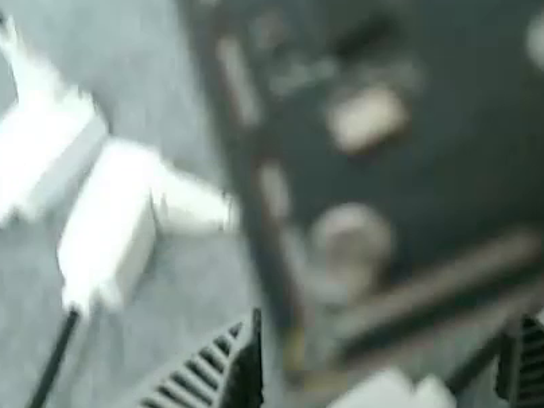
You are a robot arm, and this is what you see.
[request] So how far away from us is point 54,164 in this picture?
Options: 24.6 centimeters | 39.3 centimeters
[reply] 24.6 centimeters
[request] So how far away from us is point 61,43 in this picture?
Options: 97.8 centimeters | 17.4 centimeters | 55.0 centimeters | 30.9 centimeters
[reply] 30.9 centimeters
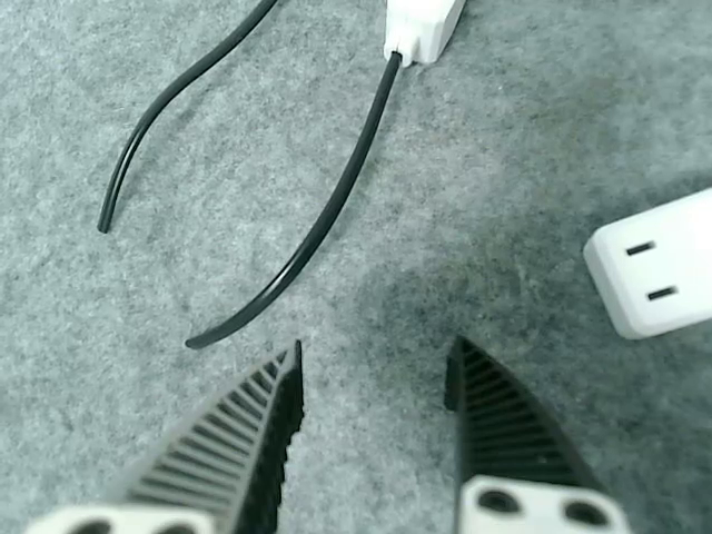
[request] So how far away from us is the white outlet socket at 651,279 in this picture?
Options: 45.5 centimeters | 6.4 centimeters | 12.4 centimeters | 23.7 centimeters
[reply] 12.4 centimeters
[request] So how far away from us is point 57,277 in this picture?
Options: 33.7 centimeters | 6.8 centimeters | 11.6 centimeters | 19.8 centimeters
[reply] 19.8 centimeters
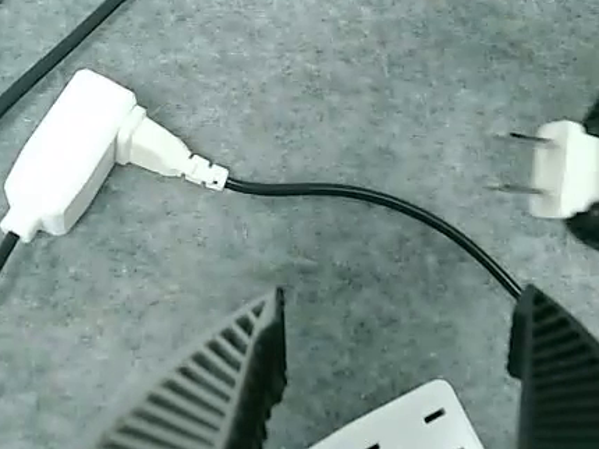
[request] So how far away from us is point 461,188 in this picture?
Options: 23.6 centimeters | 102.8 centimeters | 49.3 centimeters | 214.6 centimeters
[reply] 23.6 centimeters
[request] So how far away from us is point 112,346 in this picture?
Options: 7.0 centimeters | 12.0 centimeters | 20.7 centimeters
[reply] 20.7 centimeters
